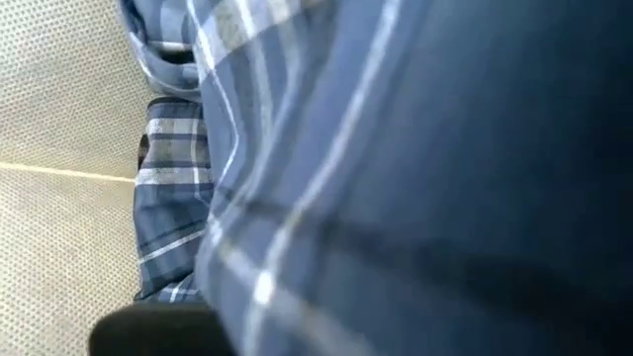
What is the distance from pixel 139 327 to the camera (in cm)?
3.5

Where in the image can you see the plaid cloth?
(397,178)

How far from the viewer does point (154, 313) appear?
3.5cm

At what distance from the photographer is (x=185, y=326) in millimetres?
35

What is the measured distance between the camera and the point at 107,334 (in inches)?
1.40

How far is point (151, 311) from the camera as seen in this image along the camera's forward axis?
0.114ft
